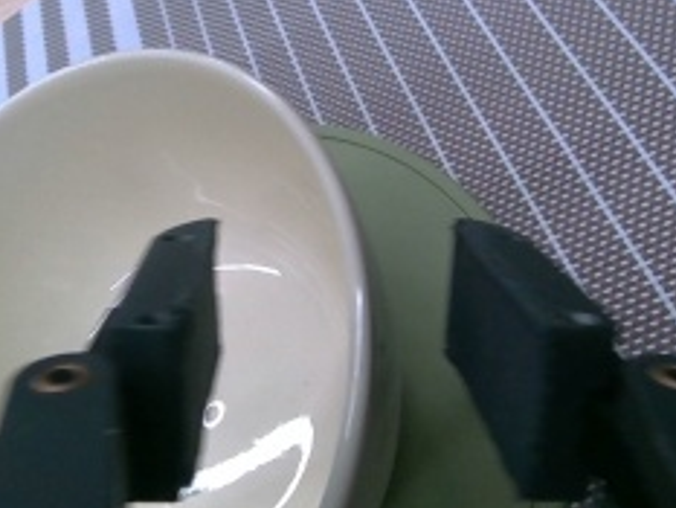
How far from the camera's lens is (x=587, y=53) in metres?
0.158

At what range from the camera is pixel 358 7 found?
19.1 centimetres

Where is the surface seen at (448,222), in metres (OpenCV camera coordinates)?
(0.026, -0.008, 0.153)

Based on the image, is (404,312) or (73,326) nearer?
(404,312)

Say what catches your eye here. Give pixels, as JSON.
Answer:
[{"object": "bowl", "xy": [30, 320]}]

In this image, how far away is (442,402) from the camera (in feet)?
0.459

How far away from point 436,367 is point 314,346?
0.098 feet

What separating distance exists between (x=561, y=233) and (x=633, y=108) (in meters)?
0.034

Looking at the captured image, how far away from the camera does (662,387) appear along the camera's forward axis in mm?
70

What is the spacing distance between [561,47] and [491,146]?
31mm

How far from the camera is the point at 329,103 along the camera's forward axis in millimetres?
184

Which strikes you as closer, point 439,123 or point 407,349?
point 407,349

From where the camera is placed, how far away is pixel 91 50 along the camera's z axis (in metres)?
0.239

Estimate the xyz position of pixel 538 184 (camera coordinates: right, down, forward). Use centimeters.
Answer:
(4.7, -1.6, 15.2)

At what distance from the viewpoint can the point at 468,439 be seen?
13.5 cm

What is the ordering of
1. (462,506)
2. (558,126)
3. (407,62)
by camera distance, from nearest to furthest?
(462,506), (558,126), (407,62)

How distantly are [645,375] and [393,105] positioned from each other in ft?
0.387

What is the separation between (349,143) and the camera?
0.560 feet
